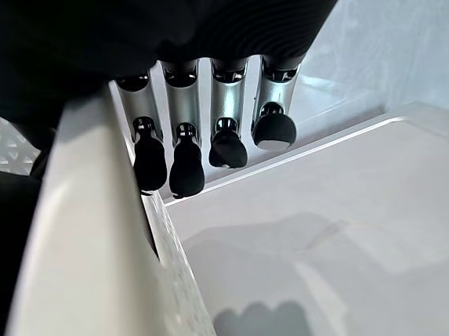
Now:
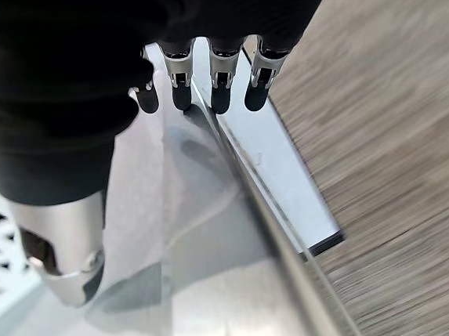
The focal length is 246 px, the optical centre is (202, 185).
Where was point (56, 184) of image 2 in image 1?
on the gripper
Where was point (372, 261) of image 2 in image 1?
out of view
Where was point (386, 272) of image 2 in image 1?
out of view
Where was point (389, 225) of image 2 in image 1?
out of view
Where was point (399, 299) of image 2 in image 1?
out of view
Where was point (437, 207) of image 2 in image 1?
out of view
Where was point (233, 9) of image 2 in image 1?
on the gripper
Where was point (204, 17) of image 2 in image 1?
on the gripper
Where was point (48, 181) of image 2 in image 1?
on the gripper
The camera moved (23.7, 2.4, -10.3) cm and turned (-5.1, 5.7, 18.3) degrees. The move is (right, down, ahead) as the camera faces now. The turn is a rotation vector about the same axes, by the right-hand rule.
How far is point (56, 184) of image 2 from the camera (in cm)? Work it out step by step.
Match in image 1: it moves with the camera, so can't triangulate
Depth ≈ 6.0 cm
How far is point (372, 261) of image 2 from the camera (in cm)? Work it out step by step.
Match in image 1: out of view, so can't triangulate
Depth ≈ 74.0 cm
